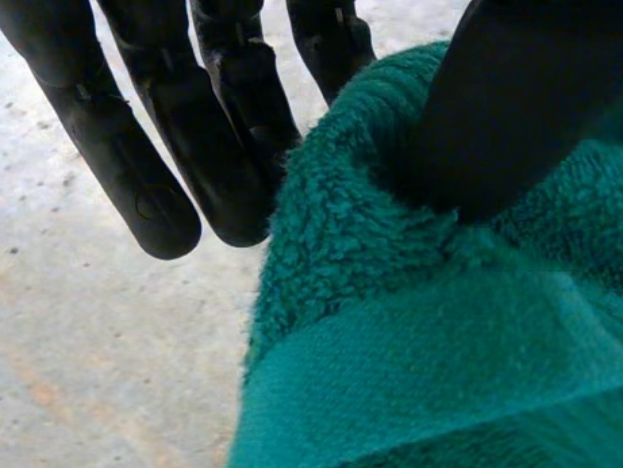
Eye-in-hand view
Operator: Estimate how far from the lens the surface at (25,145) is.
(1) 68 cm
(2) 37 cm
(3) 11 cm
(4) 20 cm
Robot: 1
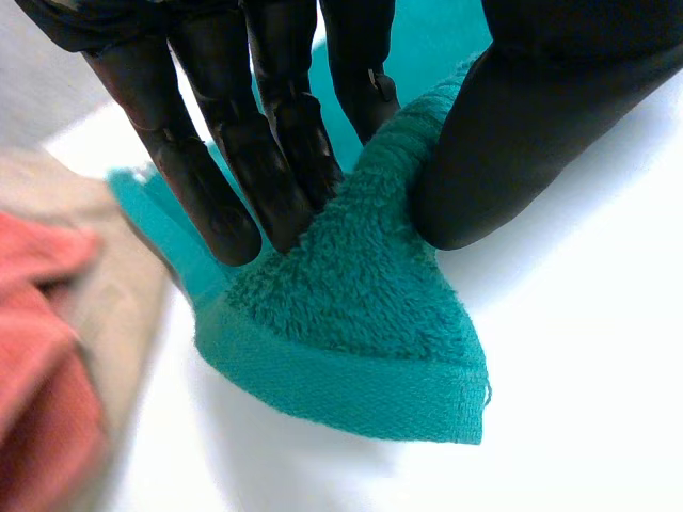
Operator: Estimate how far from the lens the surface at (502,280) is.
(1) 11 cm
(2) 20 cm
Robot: 2
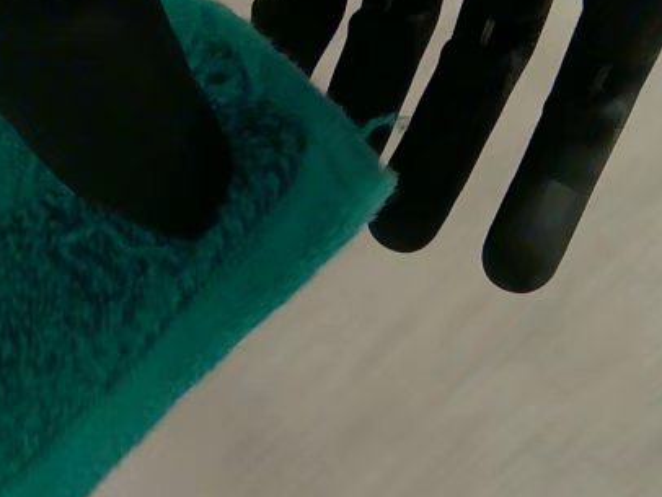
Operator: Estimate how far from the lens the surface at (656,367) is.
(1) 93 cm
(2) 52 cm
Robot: 2
